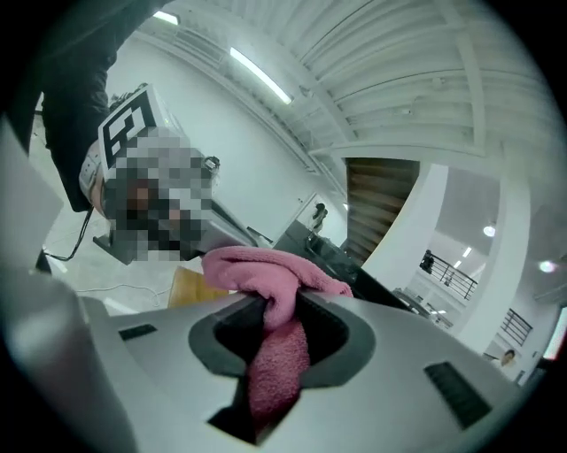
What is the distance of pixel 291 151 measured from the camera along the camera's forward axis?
3145 millimetres

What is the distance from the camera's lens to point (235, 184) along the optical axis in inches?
119.61

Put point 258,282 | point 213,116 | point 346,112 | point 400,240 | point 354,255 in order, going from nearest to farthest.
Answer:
point 258,282, point 400,240, point 346,112, point 213,116, point 354,255

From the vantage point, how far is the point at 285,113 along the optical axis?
2411 millimetres

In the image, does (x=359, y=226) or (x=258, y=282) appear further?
(x=359, y=226)

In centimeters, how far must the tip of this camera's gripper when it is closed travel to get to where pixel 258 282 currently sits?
2.6

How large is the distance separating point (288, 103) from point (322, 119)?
28.31 inches

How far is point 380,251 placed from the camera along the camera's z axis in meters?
1.050

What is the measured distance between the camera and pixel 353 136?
5.953 ft

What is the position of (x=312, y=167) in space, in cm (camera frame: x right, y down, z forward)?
(78.4, -143.6, 322.4)

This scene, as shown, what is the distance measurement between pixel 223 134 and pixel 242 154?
2.038 feet

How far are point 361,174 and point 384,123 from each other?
107.5cm

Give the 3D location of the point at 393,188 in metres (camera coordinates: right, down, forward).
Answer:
(1.784, -0.569, 1.722)

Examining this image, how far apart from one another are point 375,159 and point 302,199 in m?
2.332

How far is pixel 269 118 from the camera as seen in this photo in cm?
239.3

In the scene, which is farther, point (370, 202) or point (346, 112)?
point (370, 202)

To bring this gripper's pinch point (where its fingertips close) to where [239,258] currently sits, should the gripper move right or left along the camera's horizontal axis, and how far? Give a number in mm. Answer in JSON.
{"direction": "left", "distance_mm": 24}

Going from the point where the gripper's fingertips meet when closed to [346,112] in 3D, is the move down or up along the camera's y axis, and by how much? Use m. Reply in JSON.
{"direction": "up", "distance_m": 1.711}

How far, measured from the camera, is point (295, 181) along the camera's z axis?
361.6 centimetres

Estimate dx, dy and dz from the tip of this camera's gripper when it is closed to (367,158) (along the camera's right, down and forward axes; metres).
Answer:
(1.473, -1.167, 1.822)

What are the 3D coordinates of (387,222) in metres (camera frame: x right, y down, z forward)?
(1.893, -0.021, 2.023)

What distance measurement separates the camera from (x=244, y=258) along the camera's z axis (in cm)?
9.6

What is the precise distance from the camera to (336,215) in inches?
182.53

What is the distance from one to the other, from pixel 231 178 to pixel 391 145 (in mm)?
3051

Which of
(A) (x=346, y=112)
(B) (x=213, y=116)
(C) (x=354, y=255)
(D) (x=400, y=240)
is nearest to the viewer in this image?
(D) (x=400, y=240)

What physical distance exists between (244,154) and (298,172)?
1487mm

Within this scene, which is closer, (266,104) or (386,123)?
(386,123)
